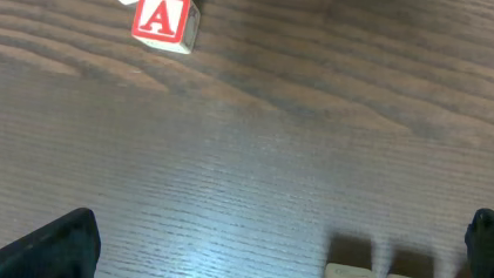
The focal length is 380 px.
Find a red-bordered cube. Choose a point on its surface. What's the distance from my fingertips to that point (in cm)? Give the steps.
Where the fingertips would meet: pixel (276, 232), depth ≈ 9.5 cm
Red-bordered cube: pixel (166, 21), depth ≈ 22.2 cm
Forward = object depth − fingertip depth = 22.2 − 9.5 = 12.7 cm
Right of the fingertips ≈ -6.6 cm
Down from the fingertips ≈ -7.8 cm
Total distance = √(forward² + right² + down²) = √(12.7² + (-6.6)² + (-7.8)²) = 16.3 cm
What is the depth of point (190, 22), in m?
0.23
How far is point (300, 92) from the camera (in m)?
0.25
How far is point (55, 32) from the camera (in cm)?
25.4
